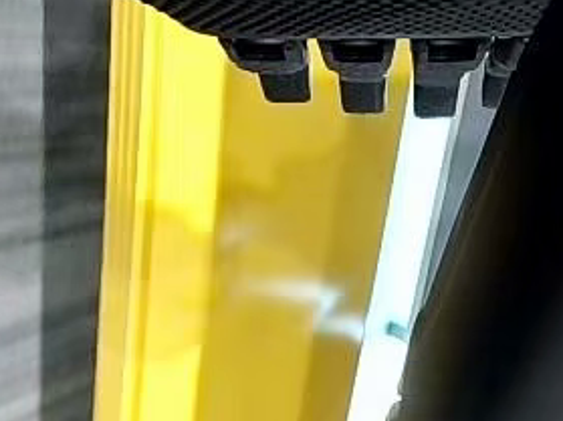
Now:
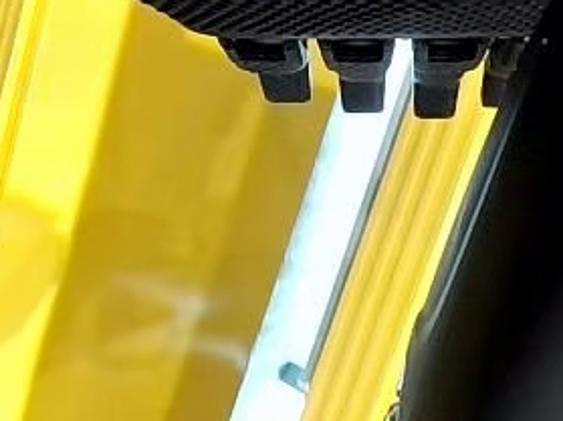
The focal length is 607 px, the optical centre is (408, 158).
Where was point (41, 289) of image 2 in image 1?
[191, 319]
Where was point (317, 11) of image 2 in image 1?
on the gripper
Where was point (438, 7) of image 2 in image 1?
on the gripper
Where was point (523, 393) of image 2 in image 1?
on the gripper
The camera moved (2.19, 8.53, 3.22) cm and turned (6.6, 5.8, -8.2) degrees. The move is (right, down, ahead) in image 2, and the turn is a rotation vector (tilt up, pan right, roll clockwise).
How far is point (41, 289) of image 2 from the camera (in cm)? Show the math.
Match in image 1: (191, 319)
Lens distortion: small
Corrected for the turn = (191, 319) rotated by (-6.6, -5.8, 8.2) degrees = (81, 365)
Shift in y = 365 - 289 = 76 px
Pixels from centre = 365 - 158 = 207 px
Depth = (focal length * move down - pixels from centre * move ahead) / shift = (607 * 8.53 - 207 * 3.22) / 76 = (5177.71 - 666.54) / 76 = 4511.17 / 76 = 59.4 cm
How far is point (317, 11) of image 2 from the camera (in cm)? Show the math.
Match in image 1: it moves with the camera, so can't triangulate
Depth ≈ 8.9 cm
